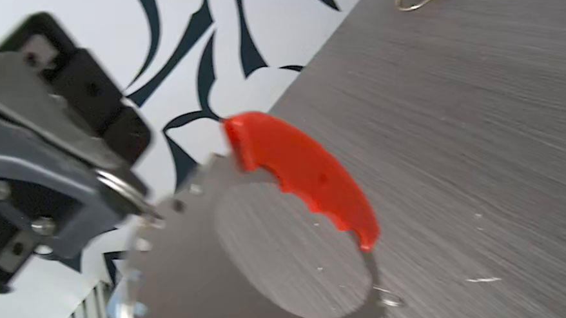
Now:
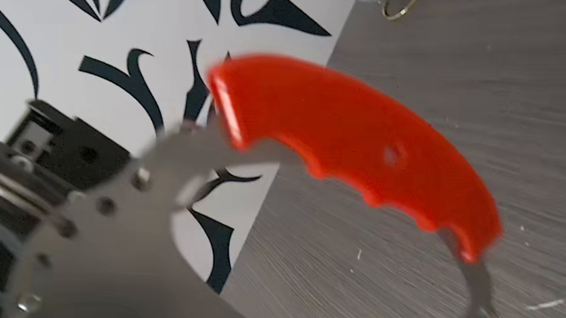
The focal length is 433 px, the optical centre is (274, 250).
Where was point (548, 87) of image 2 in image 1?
[527, 105]
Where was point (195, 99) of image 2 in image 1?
[197, 24]
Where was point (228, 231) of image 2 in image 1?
[195, 167]
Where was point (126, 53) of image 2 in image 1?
out of view
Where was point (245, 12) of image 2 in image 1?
out of view
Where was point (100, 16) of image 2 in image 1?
out of view
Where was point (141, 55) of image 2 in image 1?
out of view
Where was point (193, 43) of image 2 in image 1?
out of view
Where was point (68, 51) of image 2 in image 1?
out of view
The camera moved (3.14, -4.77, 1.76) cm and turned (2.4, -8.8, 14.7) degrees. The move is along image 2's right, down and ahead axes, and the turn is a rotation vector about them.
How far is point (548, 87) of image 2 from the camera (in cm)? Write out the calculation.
Same point in image 1: (527, 105)
Lens distortion: small, but non-square pixels can throw off triangulation
Depth ≈ 33.6 cm
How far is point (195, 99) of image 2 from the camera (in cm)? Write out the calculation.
Same point in image 1: (197, 24)
Lens distortion: small, but non-square pixels can throw off triangulation
Depth ≈ 63.9 cm
